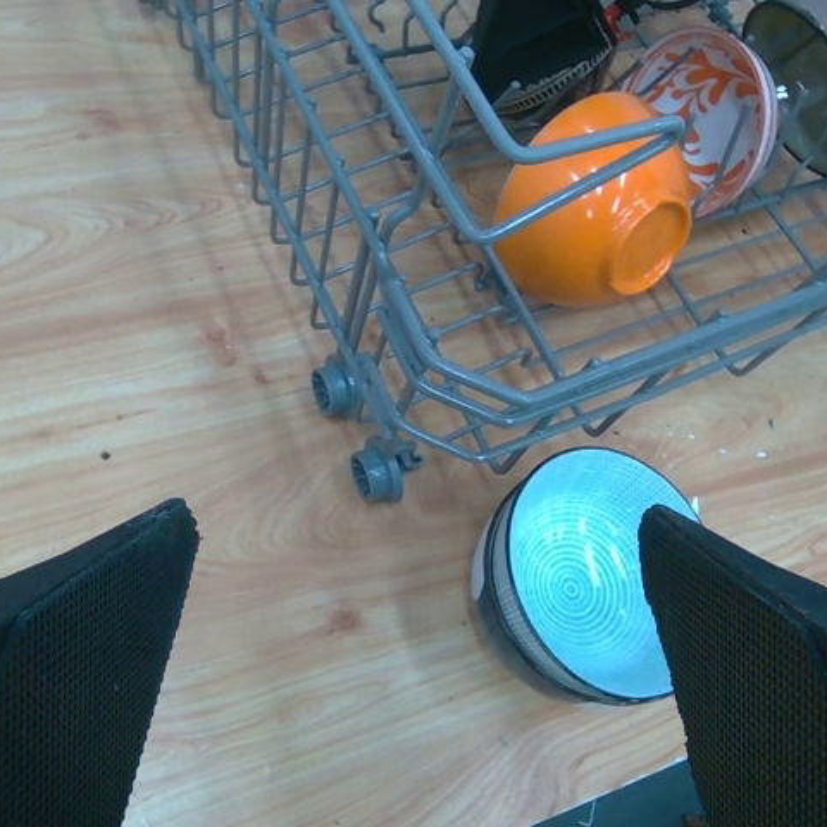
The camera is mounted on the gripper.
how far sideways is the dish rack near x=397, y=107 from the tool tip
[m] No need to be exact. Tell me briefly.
Around 0.01m left.

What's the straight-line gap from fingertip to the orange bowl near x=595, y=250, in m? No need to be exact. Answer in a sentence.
Distance is 0.26m.

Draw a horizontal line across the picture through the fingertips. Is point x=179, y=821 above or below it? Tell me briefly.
In the picture, point x=179, y=821 is below the fingertips.

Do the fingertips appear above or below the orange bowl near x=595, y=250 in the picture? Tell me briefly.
The fingertips appear below the orange bowl near x=595, y=250 in the picture.

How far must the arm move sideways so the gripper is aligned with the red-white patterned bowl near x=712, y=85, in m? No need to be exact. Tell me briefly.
0.17m right.

